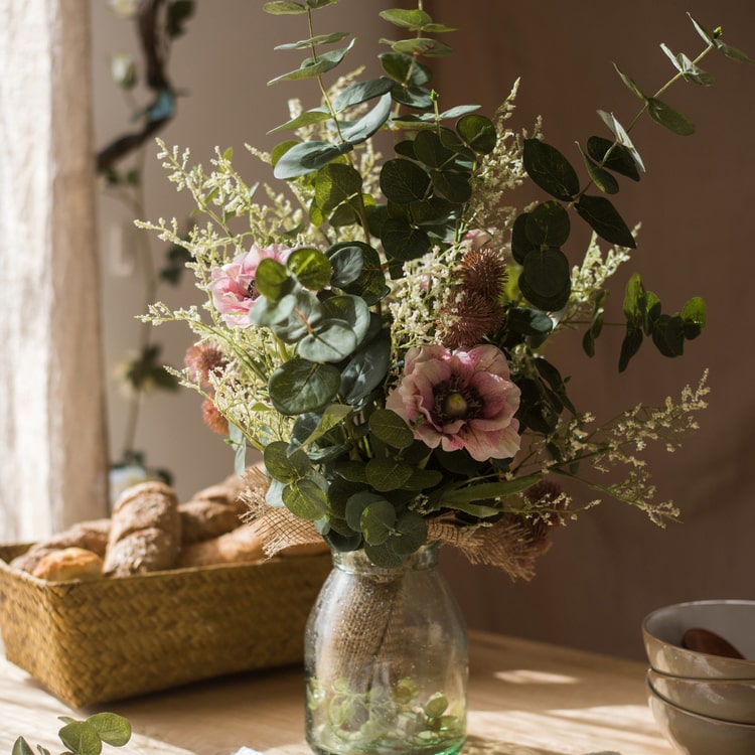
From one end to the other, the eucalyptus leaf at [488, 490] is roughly 7.7 cm.
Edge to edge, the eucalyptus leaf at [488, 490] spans 2.2 cm.
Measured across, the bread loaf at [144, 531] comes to 6.8 cm.
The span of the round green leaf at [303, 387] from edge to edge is 5.0 cm.
